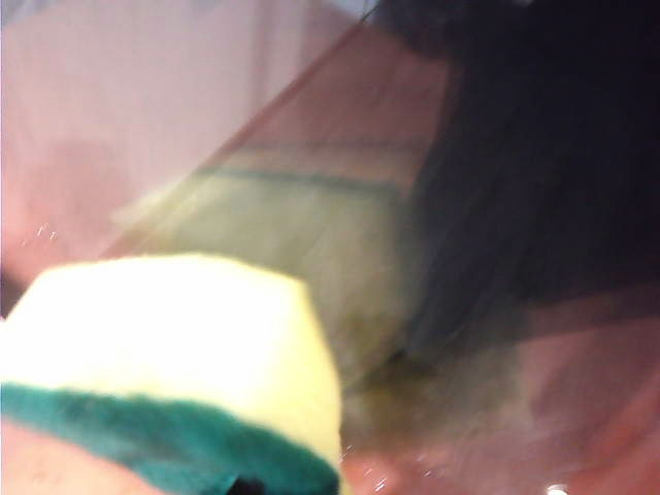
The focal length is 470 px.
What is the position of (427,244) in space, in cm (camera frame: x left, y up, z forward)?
(-8.2, 0.1, 41.8)

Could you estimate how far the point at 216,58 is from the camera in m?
0.486

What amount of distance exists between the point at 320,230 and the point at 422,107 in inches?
8.18

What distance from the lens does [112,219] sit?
14.48 inches

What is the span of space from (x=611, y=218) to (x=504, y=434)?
0.261 metres

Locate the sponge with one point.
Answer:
[175,340]

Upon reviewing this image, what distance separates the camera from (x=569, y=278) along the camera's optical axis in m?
0.432

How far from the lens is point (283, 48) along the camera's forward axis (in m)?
0.517

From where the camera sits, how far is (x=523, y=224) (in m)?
0.451

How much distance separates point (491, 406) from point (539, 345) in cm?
7.3

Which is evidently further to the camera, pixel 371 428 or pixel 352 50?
pixel 352 50

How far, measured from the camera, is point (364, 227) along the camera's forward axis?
1.358ft

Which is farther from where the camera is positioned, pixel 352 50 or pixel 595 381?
pixel 352 50

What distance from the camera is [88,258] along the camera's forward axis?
34.7 centimetres

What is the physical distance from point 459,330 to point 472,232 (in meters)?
0.101

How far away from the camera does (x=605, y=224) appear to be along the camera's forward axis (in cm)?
47.1

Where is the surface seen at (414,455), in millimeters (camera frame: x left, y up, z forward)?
(-54, -145, 326)
